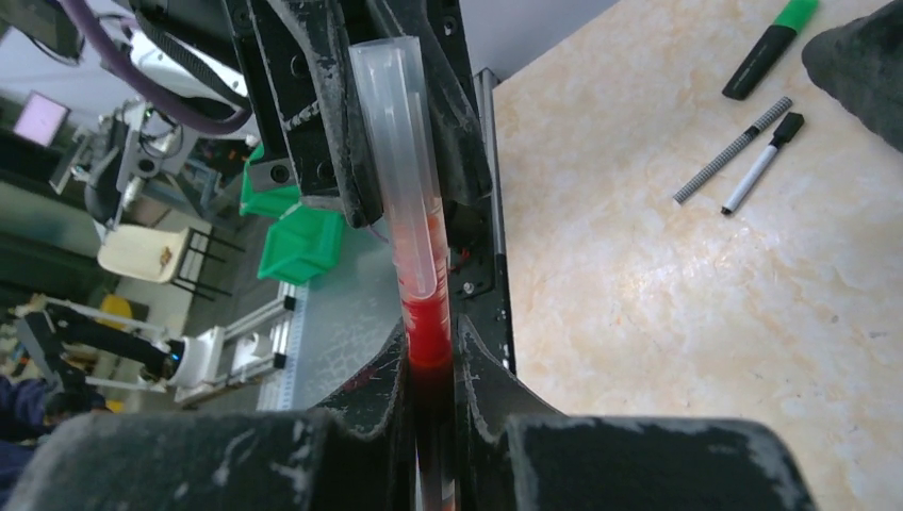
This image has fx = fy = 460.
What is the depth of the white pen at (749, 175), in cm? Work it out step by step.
Actual span ≈ 10.5 cm
Endpoints: (721, 212), (799, 114)
Span in the image = √((799 - 721)² + (212 - 114)²) = 125 px
Depth = focal length · actual span / span in the image = 460 · 10.5 / 125 = 38.6 cm
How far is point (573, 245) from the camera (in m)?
0.53
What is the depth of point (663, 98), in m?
0.52
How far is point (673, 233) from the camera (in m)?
0.45
